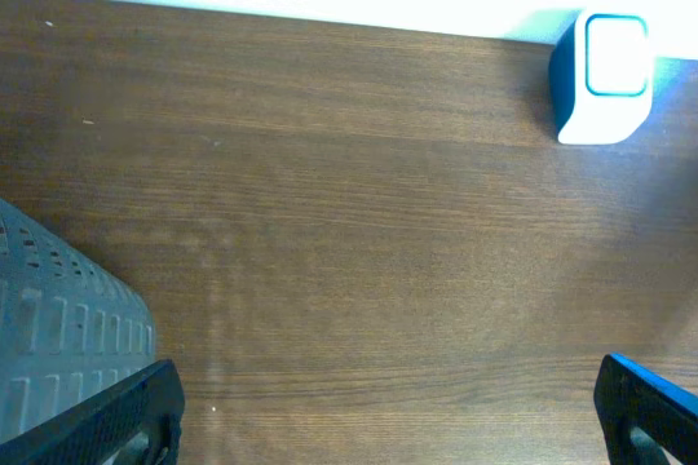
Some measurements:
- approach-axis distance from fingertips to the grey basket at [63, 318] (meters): 0.092
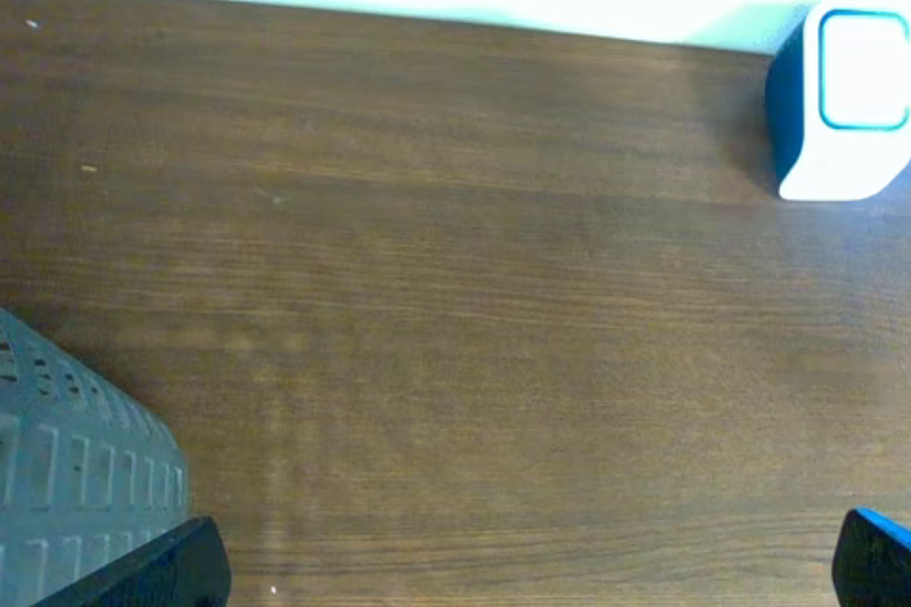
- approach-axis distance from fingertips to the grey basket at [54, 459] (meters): 0.092
